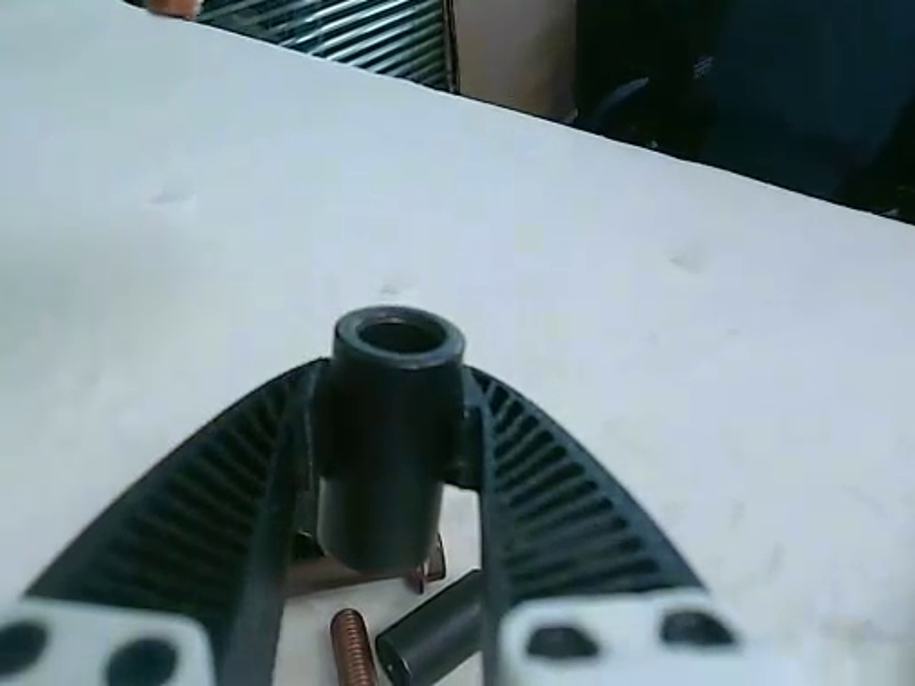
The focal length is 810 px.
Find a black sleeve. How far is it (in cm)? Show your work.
Pixel: (396, 443)
Edges: (371, 572), (403, 307)
Size in pixels = sqrt((403 - 371)^2 + (572 - 307)^2) = 267 px
Actual size: about 4.3 cm
Depth = focal length * actual size / size in pixels = 810 * 4.3 / 267 = 13.0 cm
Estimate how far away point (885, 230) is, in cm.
39.8
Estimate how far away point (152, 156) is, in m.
0.447
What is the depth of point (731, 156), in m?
0.679
